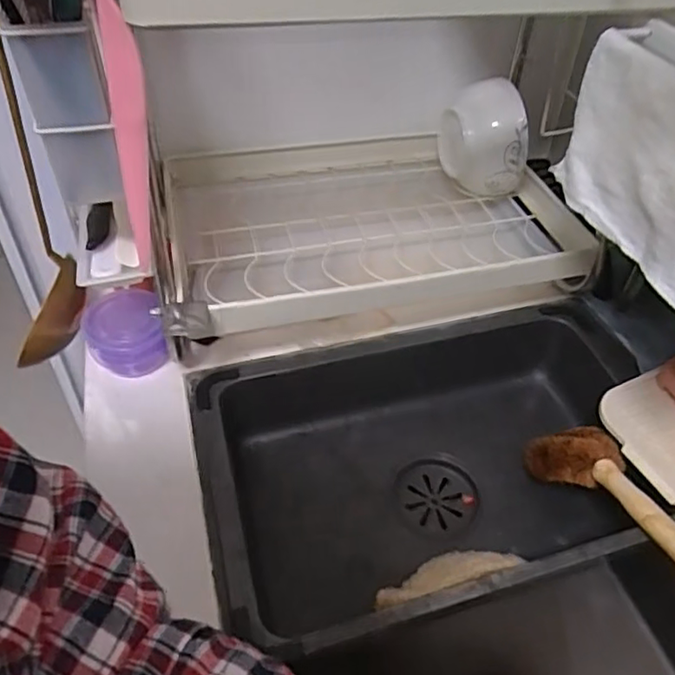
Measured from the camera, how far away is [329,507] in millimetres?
562

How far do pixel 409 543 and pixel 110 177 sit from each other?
38.3 centimetres

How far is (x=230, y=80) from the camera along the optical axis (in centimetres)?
61.2

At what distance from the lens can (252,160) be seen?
2.007 ft

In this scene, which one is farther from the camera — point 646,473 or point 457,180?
point 457,180

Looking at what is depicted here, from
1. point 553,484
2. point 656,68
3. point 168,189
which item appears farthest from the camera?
point 168,189

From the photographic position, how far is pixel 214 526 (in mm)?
452

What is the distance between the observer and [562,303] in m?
0.624

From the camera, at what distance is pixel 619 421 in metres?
0.516

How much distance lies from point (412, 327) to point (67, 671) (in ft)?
1.308

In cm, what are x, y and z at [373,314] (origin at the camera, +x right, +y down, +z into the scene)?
(3.4, -2.2, 57.1)

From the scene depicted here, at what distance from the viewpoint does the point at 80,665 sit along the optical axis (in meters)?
0.287

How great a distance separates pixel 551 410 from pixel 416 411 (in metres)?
0.144

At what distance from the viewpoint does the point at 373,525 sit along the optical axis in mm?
555

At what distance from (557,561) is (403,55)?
500 millimetres

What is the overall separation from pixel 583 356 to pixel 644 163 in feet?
0.990

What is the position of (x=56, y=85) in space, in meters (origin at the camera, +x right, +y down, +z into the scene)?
(-0.162, -0.146, 0.352)

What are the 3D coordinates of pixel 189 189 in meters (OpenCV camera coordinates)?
(-0.150, -0.150, 0.616)

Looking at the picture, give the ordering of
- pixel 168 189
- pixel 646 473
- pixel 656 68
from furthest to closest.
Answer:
pixel 168 189
pixel 646 473
pixel 656 68

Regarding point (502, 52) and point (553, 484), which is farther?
point (502, 52)

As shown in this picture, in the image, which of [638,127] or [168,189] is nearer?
[638,127]

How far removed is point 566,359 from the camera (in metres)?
0.649

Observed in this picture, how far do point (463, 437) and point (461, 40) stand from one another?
1.312 feet
